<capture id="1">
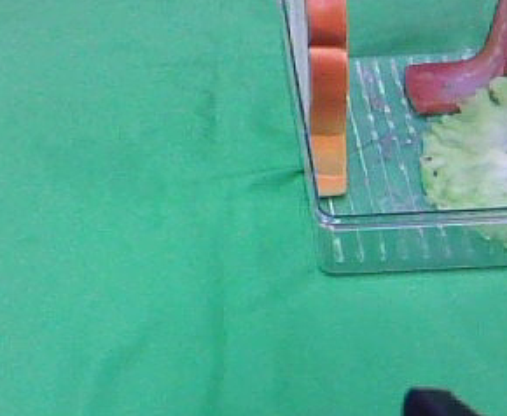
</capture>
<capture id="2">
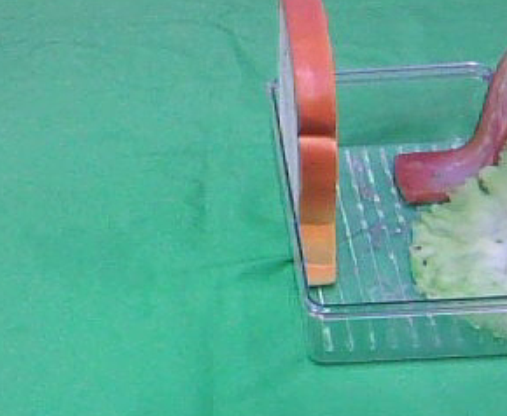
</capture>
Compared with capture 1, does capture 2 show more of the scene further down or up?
up
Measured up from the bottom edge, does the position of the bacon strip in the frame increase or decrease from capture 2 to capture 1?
increase
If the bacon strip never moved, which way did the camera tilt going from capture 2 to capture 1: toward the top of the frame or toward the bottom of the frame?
toward the bottom of the frame
